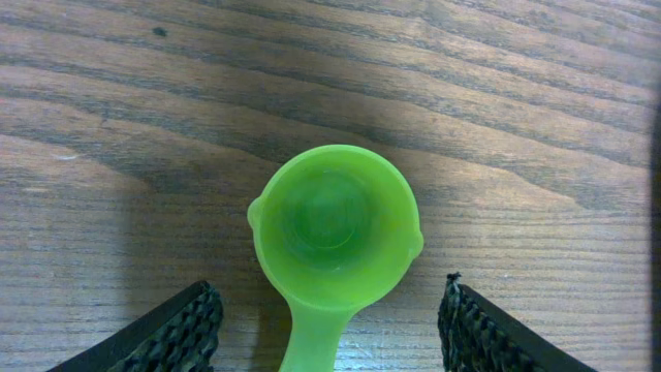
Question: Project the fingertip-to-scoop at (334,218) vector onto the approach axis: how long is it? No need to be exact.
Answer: 23 mm or so.

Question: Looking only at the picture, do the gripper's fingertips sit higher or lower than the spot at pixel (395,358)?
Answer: The gripper's fingertips are higher in the picture.

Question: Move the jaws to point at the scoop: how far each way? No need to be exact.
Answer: Shift 1 mm right and 15 mm up.

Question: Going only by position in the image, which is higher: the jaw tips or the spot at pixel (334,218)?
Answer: The spot at pixel (334,218) is higher in the image.

